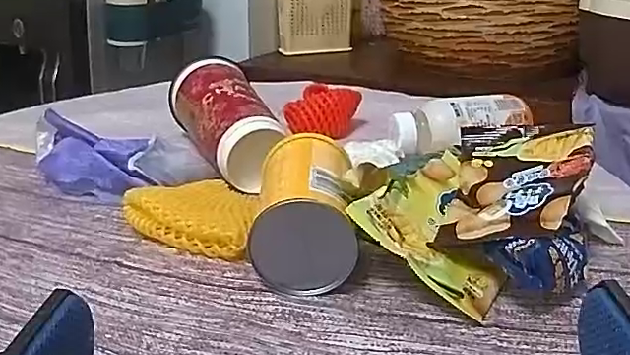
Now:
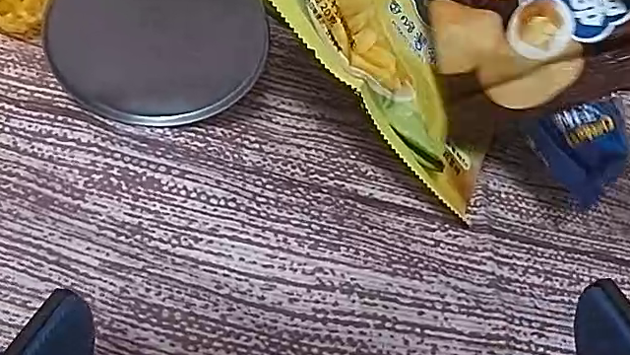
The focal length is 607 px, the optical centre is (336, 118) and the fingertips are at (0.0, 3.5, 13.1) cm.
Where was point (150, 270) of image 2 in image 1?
[304, 346]
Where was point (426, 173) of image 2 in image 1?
[454, 300]
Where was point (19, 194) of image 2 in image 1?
[238, 321]
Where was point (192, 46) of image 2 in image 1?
[322, 251]
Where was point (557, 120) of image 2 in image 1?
[506, 248]
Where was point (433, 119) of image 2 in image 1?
[454, 272]
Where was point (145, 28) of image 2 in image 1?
[299, 244]
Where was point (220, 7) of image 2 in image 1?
[335, 232]
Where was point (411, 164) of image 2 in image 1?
[445, 296]
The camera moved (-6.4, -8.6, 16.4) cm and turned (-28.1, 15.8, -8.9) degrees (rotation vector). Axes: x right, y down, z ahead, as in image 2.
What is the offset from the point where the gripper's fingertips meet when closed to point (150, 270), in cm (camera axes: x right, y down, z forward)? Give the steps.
Match in image 1: (304, 346)
Lens distortion: noticeable, but triangulation still works here
Without the rotation = (304, 346) rotated by (28.1, -15.8, 8.9) degrees = (121, 20)
Disparity in y = 20 - 270 = -250 px
Pixels from centre = 20 - 118 = -98 px
Depth = (focal length * move down - pixels from centre * move ahead) / disparity = (607 * (-8.6) - (-98) * 16.4) / (-250) = (-5220.2 - (-1607.2)) / (-250) = -3613 / (-250) = 14.5 cm
Right of the camera ~ -4.7 cm
Down from the camera ~ 3.8 cm
Offset = (right, down, depth) - fingertips = (-4.7, 3.8, 14.5) - (0.0, 3.5, 13.1) = (-4.7, 0.3, 1.4) cm
Between the fingers? maybe
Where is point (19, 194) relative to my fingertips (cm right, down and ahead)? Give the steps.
Match in image 1: (238, 321)
Lens distortion: noticeable, but triangulation still works here
Without the rotation = (238, 321) rotated by (28.1, -15.8, 8.9) degrees = (49, -14)
Disparity in y = -14 - 194 = -208 px
Pixels from centre = -14 - 118 = -132 px
Depth = (focal length * move down - pixels from centre * move ahead) / disparity = (607 * (-8.6) - (-132) * 16.4) / (-208) = (-5220.2 - (-2164.8)) / (-208) = -3055.4 / (-208) = 14.7 cm
Right of the camera ~ -8.6 cm
Down from the camera ~ 2.1 cm
Offset = (right, down, depth) - fingertips = (-8.6, 2.1, 14.7) - (0.0, 3.5, 13.1) = (-8.6, -1.4, 1.6) cm
Between the fingers? no
